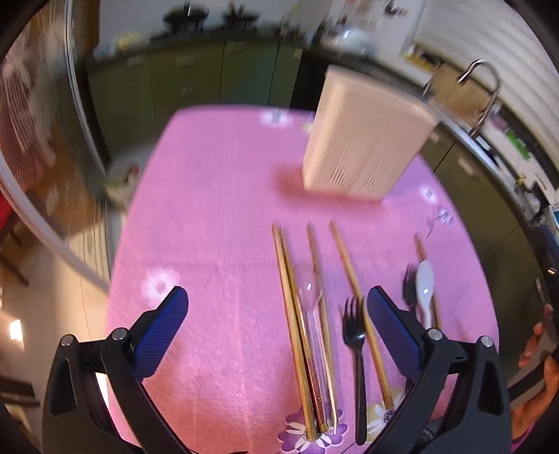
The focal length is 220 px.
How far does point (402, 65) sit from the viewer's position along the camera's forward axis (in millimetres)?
960

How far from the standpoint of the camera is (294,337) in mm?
179

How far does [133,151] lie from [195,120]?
128.7 cm

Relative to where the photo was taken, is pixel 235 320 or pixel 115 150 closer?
pixel 235 320

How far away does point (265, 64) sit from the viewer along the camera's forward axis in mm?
1211

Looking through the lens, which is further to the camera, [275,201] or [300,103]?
[300,103]

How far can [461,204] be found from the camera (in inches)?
24.40

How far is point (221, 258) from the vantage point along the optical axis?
0.699 ft

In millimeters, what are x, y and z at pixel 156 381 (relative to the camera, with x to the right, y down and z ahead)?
(-108, 135, 130)

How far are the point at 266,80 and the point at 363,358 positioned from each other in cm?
169.7

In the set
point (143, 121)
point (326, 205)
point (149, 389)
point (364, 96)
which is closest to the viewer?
point (149, 389)

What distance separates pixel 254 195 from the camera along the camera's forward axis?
0.885ft

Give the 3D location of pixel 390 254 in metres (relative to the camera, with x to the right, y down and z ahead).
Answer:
(0.146, 0.036, 0.256)

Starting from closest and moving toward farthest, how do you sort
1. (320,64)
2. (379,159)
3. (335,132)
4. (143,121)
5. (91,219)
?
1. (335,132)
2. (379,159)
3. (91,219)
4. (320,64)
5. (143,121)

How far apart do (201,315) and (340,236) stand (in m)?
0.179

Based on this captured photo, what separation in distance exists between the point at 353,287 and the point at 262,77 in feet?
5.237

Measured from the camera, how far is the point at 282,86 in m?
1.307

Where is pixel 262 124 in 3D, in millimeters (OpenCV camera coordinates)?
(-31, -195, 379)

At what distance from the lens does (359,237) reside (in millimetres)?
262

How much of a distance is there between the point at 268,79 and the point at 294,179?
4.814 feet

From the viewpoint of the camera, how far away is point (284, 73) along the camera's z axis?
122.2 cm

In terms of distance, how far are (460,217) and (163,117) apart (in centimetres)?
173.8

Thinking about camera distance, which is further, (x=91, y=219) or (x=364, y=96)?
(x=91, y=219)
